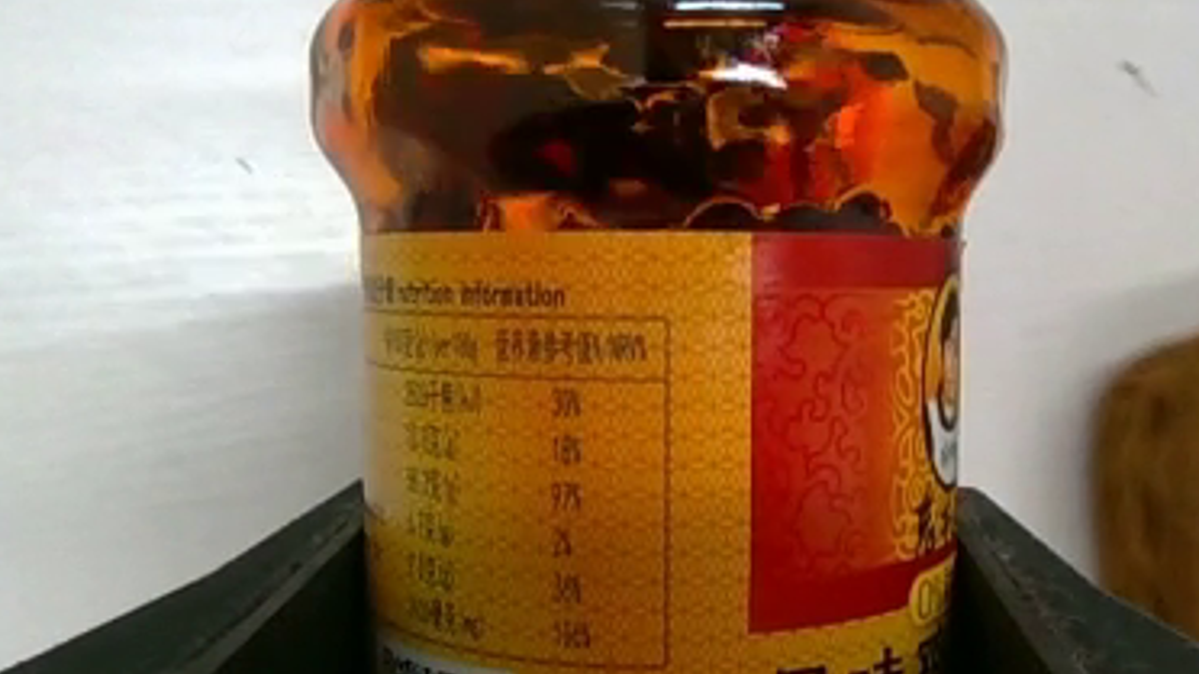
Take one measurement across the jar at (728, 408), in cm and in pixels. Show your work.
Real size ~ 5.2 cm
Edge pixels: (367, 404), (957, 411)
Size in pixels = sqrt((957 - 367)**2 + (411 - 404)**2) = 590 px
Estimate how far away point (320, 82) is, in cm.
11.1
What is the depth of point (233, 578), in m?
0.110
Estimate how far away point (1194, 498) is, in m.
0.273
